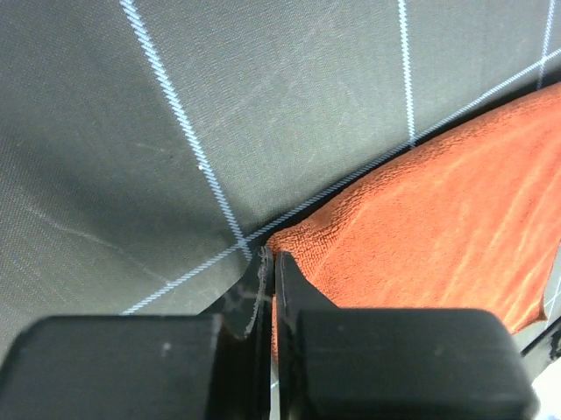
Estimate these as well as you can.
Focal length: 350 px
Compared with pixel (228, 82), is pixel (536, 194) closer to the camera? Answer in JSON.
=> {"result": false}
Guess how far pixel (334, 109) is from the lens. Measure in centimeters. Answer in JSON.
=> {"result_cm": 14.8}
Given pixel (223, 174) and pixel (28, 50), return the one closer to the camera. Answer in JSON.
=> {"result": "pixel (28, 50)"}
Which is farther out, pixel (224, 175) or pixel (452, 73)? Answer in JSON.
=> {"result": "pixel (452, 73)"}
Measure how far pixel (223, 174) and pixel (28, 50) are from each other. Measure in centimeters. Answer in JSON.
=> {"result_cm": 7.0}
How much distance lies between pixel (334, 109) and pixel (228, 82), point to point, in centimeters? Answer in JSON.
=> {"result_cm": 5.0}
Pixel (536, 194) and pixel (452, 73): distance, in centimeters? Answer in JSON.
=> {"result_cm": 15.1}
